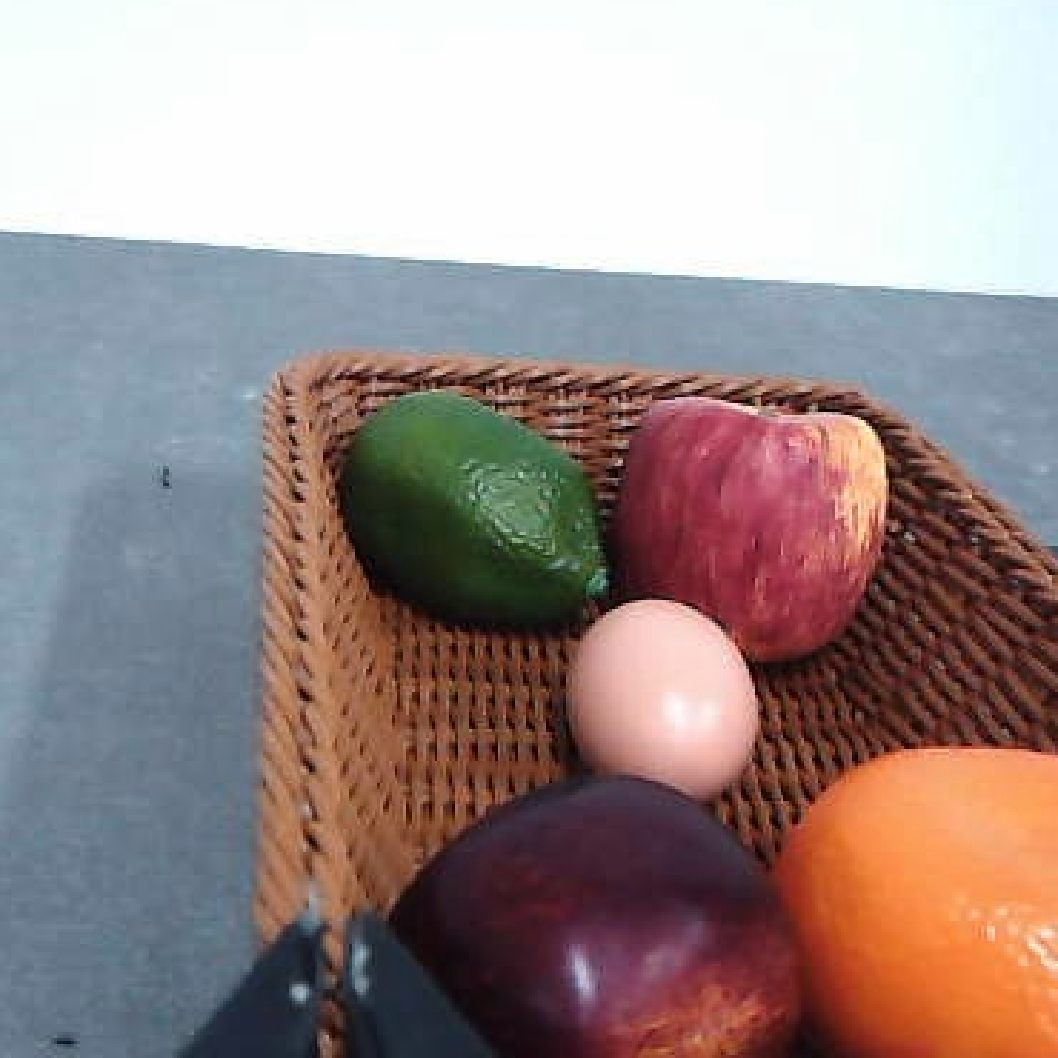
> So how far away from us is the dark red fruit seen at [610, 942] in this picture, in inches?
7.8
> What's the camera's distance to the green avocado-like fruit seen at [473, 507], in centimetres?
34.6
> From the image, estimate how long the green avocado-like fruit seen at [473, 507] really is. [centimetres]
8.2
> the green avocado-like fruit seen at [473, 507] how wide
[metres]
0.058
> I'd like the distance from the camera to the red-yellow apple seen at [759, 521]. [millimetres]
329
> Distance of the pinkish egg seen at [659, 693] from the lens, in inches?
11.5
